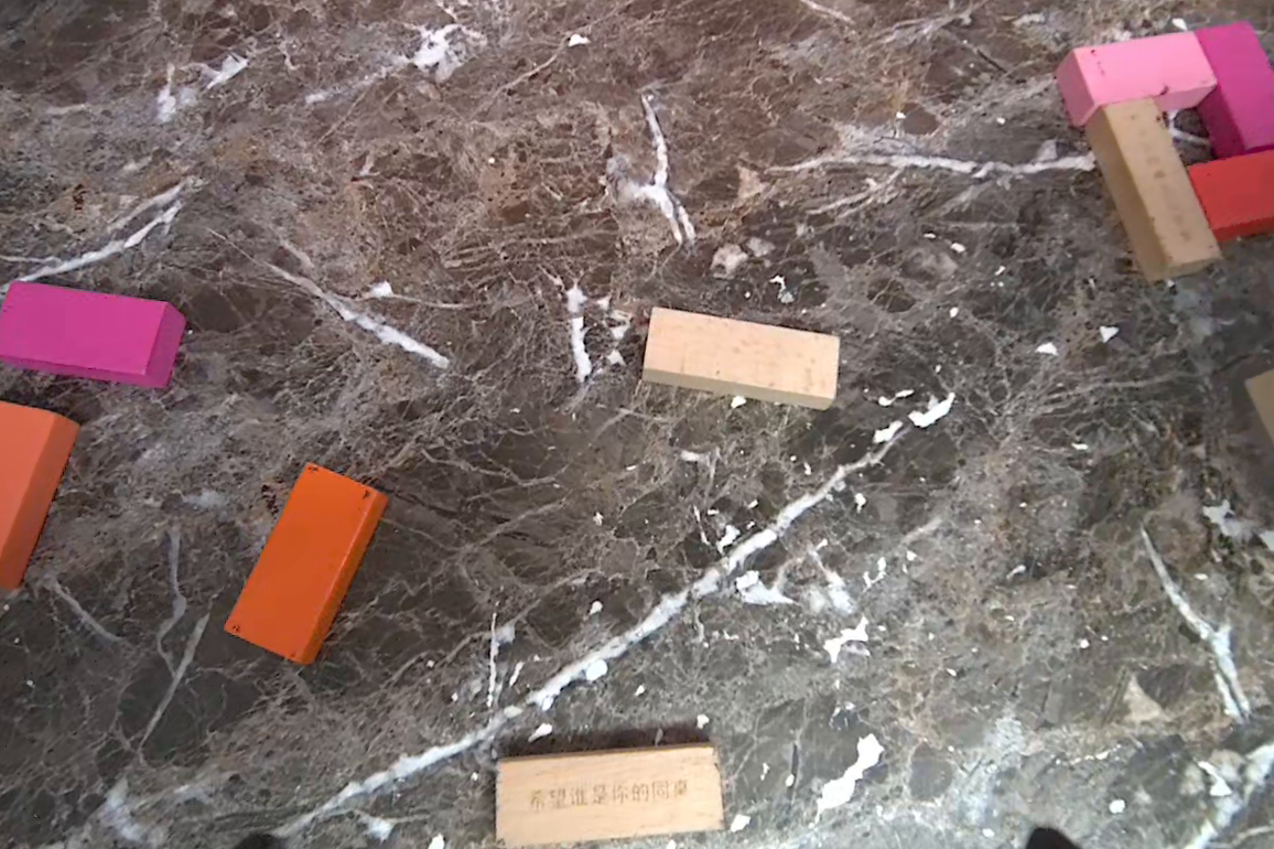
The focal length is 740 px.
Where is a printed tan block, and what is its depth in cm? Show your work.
Location: (606, 797)
Edges: (495, 804), (722, 789)
Apparent size = sqrt((722 - 495)^2 + (804 - 789)^2) = 227 px
True size ≈ 7.5 cm
Distance = focal length * true size / apparent size = 740 * 7.5 / 227 = 24.4 cm
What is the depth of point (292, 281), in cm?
30.3
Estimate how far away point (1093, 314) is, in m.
0.316
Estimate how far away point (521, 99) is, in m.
0.330
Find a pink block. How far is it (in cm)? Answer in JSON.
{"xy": [1135, 75], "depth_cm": 33.0}
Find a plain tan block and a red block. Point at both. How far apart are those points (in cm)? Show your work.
Plain tan block: at (738, 356), depth ≈ 28.8 cm
Red block: at (1262, 191), depth ≈ 31.7 cm
Gap in the image plane ≈ 23.9 cm
Depth gap = 31.7 - 28.8 = 2.9 cm
Total distance = sqrt(gap in the image plane^2 + depth gap^2) = sqrt(23.9^2 + 2.9^2) = 24.1 cm
